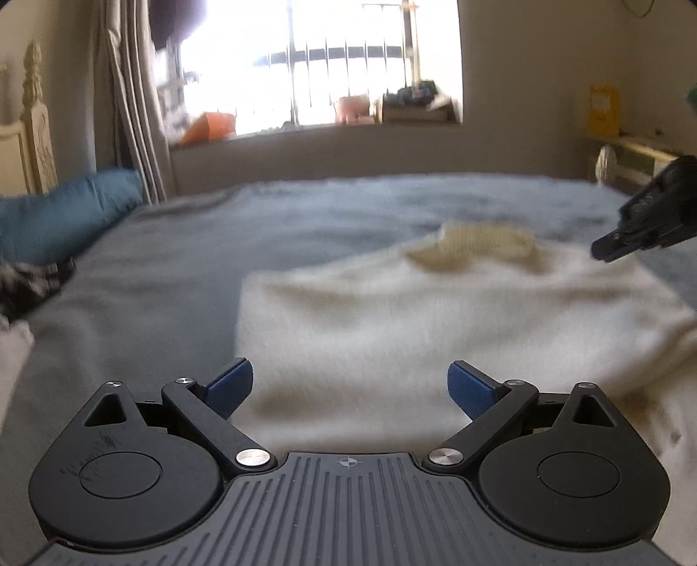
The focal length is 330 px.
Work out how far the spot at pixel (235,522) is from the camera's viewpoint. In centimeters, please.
I'd estimate 4.3 centimeters.
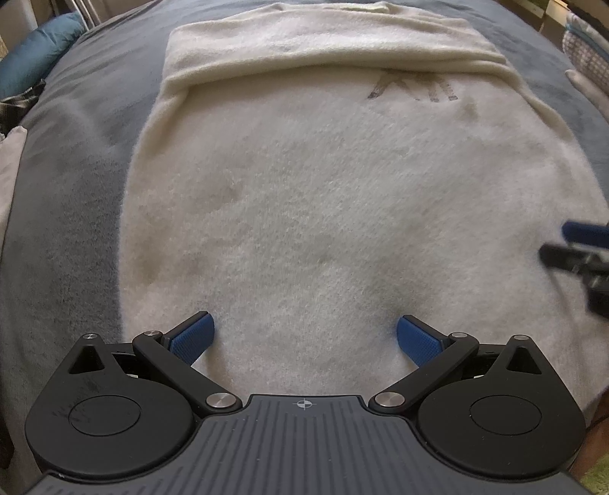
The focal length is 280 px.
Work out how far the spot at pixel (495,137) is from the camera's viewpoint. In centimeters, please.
I'd estimate 20.1 centimeters.
